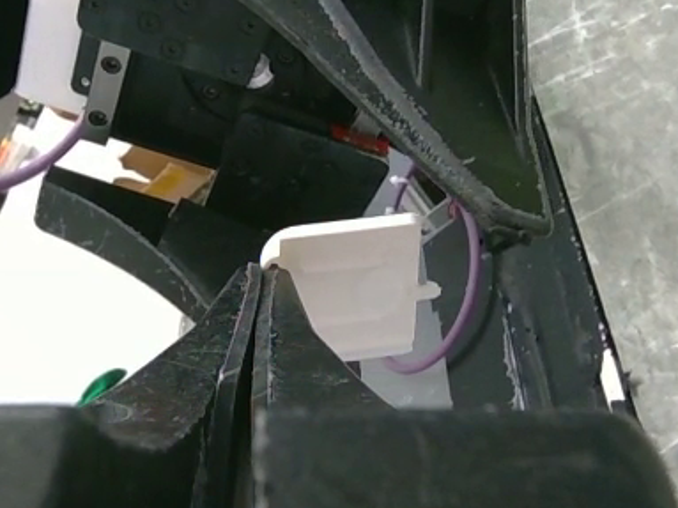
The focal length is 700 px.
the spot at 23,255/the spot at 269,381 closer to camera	The spot at 269,381
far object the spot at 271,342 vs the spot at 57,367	The spot at 57,367
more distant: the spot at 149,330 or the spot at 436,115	The spot at 149,330
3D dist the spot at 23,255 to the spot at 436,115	2005 mm
